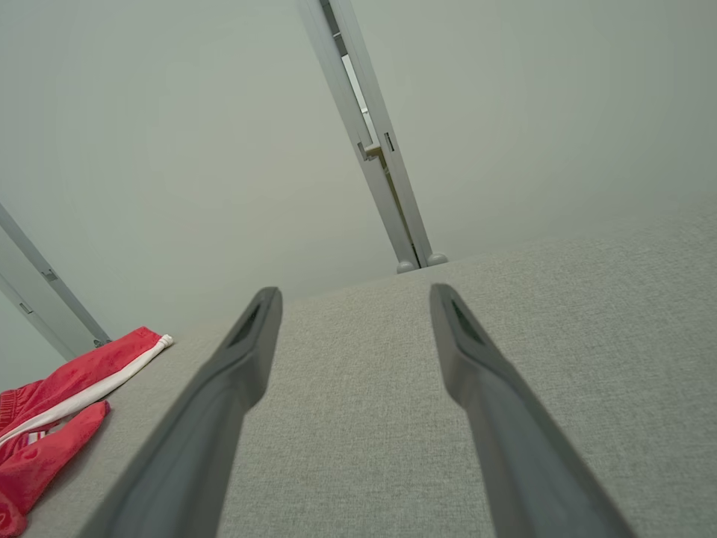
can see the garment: Y
